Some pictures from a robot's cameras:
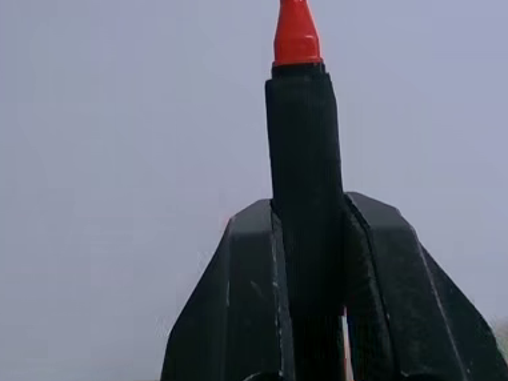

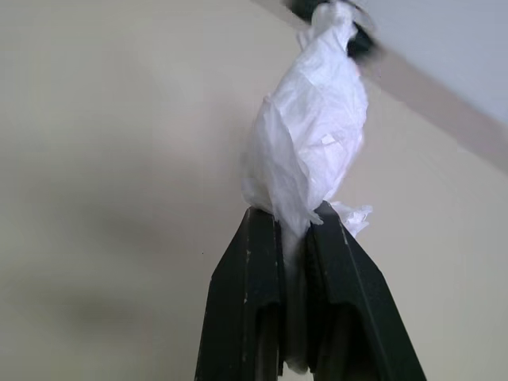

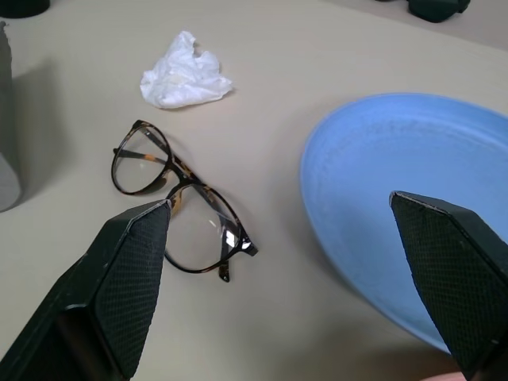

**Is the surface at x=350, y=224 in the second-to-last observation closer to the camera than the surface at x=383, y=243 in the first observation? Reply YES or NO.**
NO.

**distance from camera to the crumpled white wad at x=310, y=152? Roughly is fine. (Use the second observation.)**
0.08 m.

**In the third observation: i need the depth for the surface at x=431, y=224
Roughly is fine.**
0.08 m.

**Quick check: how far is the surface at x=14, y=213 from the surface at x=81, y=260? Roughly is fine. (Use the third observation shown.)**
0.17 m.

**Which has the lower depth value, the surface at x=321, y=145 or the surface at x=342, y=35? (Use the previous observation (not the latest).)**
The surface at x=321, y=145.

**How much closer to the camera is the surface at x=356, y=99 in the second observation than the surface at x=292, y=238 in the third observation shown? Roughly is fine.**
0.09 m.

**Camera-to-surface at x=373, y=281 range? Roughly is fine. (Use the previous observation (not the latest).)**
0.06 m.

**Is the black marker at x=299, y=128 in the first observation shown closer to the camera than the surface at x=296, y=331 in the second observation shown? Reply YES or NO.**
NO.

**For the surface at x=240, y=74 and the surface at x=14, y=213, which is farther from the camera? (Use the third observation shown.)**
The surface at x=240, y=74.

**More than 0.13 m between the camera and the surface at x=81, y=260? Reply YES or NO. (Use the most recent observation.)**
NO.

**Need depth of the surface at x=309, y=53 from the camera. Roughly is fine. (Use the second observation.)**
0.10 m.

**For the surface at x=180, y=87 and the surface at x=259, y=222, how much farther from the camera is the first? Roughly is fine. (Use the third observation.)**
0.07 m.

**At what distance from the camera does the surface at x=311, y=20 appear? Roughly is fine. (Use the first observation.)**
0.10 m.

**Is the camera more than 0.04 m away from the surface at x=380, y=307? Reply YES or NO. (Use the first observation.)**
YES.

